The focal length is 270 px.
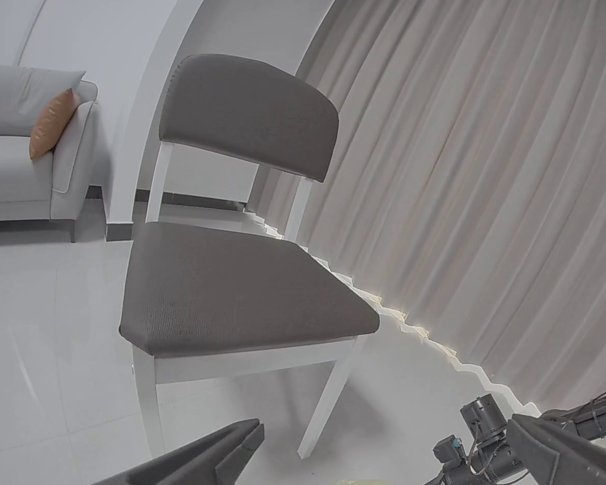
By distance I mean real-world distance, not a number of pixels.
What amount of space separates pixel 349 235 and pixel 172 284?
1.48m

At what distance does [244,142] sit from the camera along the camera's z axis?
56.2 centimetres

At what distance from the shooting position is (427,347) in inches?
49.16

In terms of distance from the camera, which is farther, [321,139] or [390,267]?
[390,267]

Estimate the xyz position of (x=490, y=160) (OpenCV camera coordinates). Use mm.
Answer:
(888, -447, 1099)

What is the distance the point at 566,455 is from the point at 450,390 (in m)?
1.21

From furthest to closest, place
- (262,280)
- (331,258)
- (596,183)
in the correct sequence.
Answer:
(331,258) → (596,183) → (262,280)

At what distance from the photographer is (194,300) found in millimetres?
322

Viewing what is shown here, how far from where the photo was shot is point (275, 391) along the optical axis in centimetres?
74.3

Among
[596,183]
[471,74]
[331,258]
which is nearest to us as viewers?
[596,183]

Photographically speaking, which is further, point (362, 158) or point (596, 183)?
point (362, 158)

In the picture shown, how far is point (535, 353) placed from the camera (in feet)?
2.88

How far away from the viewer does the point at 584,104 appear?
30.69 inches

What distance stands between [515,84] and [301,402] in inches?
69.47

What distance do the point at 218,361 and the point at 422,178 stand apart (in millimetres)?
1453

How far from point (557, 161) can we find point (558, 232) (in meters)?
0.35

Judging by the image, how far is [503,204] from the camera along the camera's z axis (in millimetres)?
1046

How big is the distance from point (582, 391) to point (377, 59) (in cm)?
235.3

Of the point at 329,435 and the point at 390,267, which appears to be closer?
the point at 329,435

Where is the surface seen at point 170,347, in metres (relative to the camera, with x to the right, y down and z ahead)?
(-0.140, 0.100, 0.257)

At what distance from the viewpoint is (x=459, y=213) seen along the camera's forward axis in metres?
1.21

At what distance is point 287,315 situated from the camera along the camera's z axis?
0.35 meters

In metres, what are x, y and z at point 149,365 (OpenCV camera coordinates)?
(-0.182, 0.128, 0.275)
